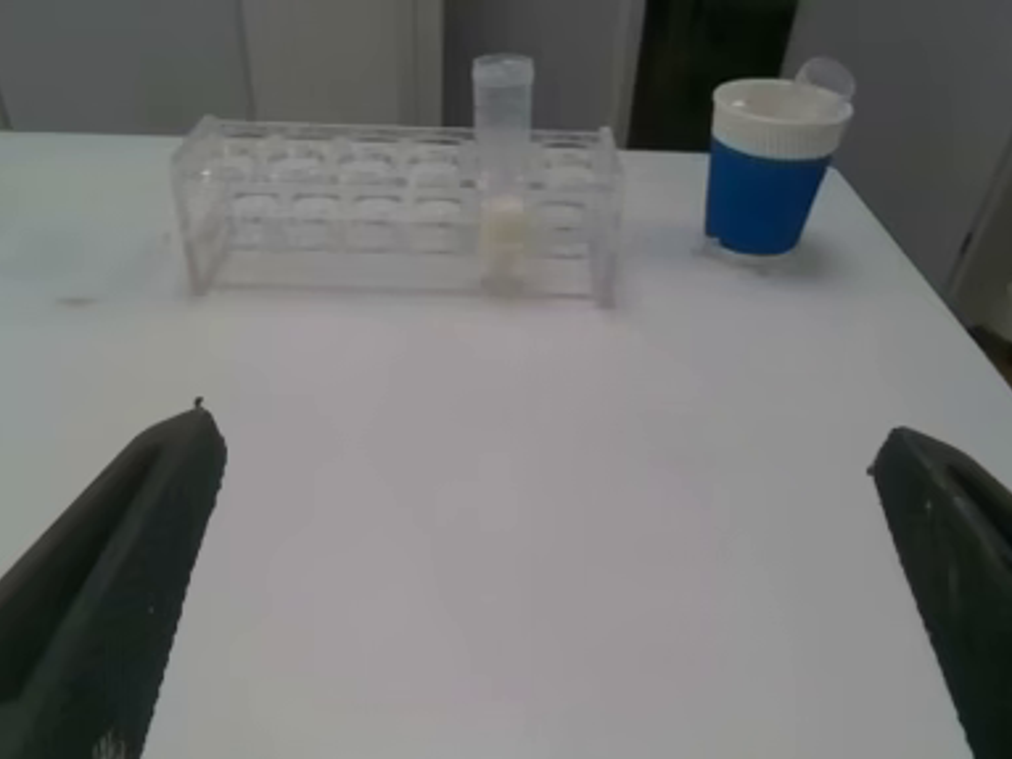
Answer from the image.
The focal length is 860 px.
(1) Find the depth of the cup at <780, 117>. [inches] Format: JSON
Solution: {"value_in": 20.1}
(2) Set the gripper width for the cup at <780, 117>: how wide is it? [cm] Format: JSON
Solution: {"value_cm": 6.2}
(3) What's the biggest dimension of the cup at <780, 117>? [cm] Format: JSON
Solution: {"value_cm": 10.2}
